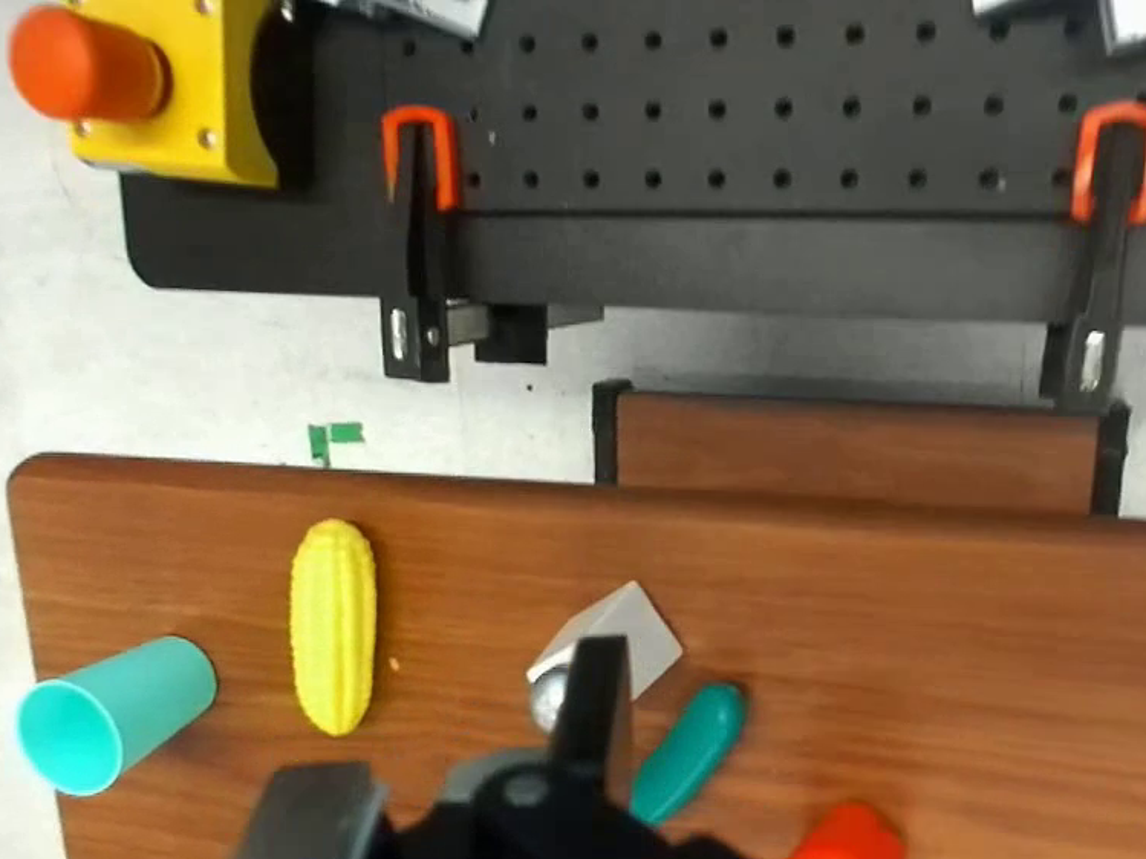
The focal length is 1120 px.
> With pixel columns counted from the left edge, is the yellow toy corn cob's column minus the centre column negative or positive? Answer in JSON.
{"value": "negative"}
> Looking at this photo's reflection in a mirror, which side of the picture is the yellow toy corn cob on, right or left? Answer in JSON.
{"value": "right"}
